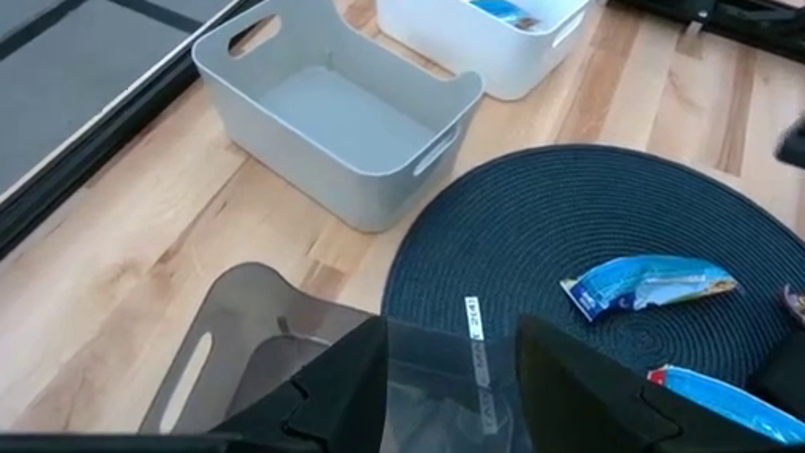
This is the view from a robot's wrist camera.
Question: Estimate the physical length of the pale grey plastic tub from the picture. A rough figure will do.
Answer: Judging from the image, the pale grey plastic tub is about 217 mm long.

